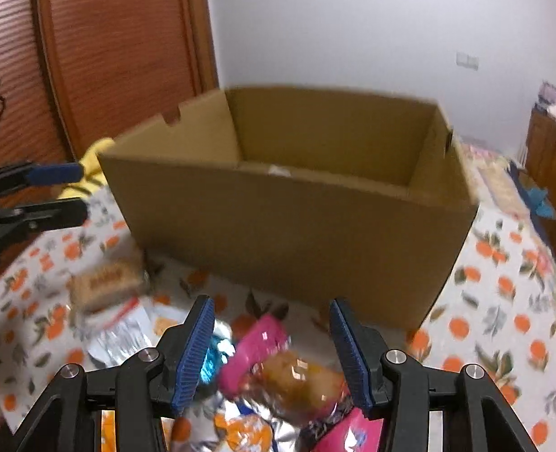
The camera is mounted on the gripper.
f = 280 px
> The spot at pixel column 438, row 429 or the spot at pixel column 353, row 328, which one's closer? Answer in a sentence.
Comparing the spot at pixel column 353, row 328 and the spot at pixel column 438, row 429, the smaller distance from the camera belongs to the spot at pixel column 353, row 328.
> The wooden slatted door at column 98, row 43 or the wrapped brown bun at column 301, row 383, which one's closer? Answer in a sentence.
Comparing the wrapped brown bun at column 301, row 383 and the wooden slatted door at column 98, row 43, the smaller distance from the camera belongs to the wrapped brown bun.
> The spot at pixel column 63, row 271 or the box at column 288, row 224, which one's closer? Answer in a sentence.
Comparing the box at column 288, row 224 and the spot at pixel column 63, row 271, the smaller distance from the camera belongs to the box at column 288, row 224.
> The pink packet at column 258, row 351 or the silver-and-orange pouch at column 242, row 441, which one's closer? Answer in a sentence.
Comparing the silver-and-orange pouch at column 242, row 441 and the pink packet at column 258, row 351, the smaller distance from the camera belongs to the silver-and-orange pouch.
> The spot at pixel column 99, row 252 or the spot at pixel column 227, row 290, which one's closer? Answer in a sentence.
Comparing the spot at pixel column 227, row 290 and the spot at pixel column 99, row 252, the smaller distance from the camera belongs to the spot at pixel column 227, row 290.
